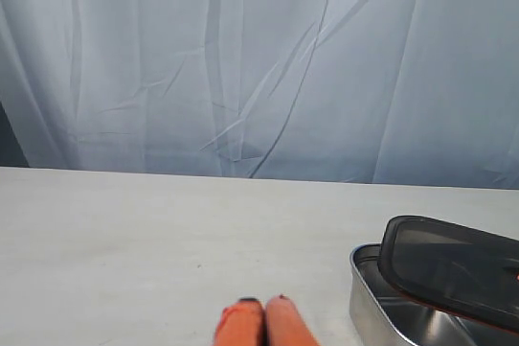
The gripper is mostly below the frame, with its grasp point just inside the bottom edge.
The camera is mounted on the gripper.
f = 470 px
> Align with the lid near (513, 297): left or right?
right
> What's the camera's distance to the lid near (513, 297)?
roughly 323 millimetres
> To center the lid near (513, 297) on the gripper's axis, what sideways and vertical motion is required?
171 millimetres right, 98 millimetres down
